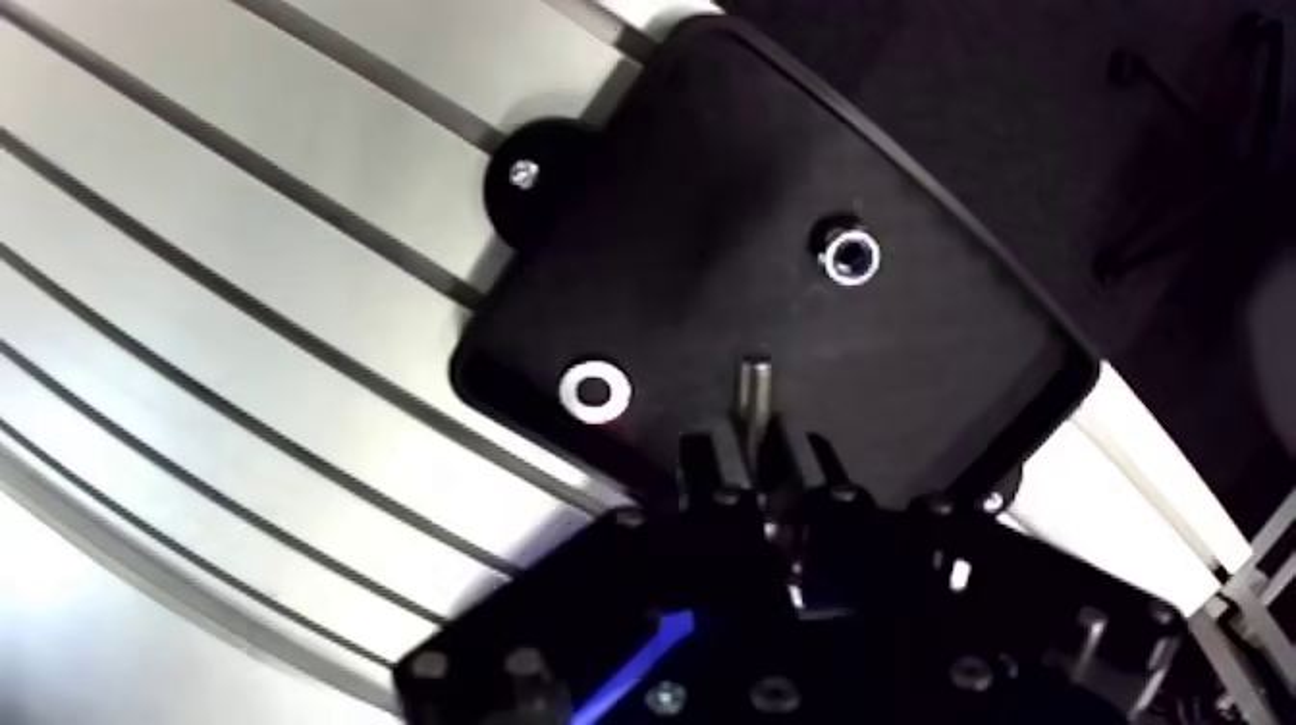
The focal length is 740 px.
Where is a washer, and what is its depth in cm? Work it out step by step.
Position in the image: (587, 371)
Edges: (558, 392), (631, 392)
Size in the image = 631 - 558 = 73 px
Real size ≈ 2.5 cm
Depth = focal length · real size / size in the image = 740 · 2.5 / 73 = 25.3 cm
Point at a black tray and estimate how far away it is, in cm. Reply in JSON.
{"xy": [938, 369], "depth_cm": 25.3}
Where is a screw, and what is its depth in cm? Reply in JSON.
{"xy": [523, 172], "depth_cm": 21.5}
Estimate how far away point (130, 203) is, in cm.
22.7
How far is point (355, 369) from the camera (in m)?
0.264
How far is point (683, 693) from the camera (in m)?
0.090
